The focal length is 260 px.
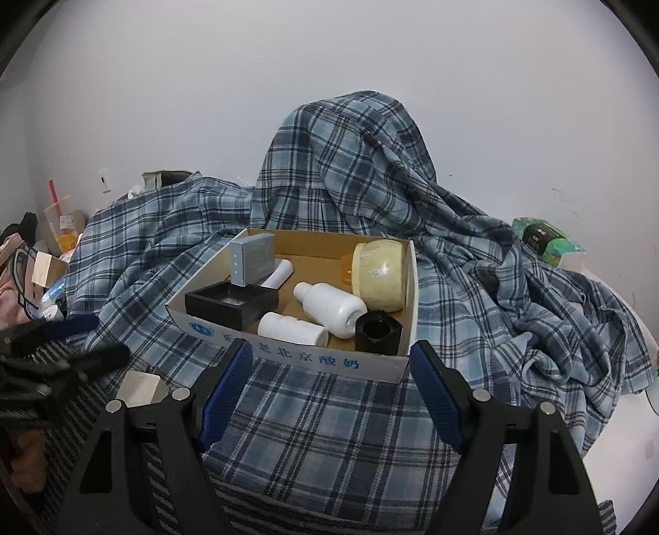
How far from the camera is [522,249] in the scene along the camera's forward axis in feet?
0.94

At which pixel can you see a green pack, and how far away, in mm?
(542, 240), 309 mm

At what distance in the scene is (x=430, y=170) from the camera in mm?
375

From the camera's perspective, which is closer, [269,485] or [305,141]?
[269,485]

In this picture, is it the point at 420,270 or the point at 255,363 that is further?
the point at 420,270

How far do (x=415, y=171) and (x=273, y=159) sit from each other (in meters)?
0.20

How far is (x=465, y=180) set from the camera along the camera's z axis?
0.42 meters

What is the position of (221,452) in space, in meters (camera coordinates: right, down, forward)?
(-0.081, 0.138, 0.143)

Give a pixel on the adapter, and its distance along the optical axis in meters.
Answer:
[139,390], 0.160 meters

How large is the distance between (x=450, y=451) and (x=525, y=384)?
0.09m

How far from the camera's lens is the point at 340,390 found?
0.19 metres

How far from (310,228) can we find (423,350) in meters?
0.31

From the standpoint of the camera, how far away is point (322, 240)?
0.34 meters

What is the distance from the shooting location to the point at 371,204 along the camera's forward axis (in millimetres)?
351

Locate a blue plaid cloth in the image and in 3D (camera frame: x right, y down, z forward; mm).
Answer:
[476,263], at (186, -6, 287)

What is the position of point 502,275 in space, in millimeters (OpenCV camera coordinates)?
(192, 8, 238)

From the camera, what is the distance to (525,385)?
155mm

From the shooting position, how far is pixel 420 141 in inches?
13.22

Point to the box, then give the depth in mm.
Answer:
(288,359), 206 mm

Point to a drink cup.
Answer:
[60,223]

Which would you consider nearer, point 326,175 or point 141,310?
point 141,310

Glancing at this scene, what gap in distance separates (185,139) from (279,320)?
21.98 inches
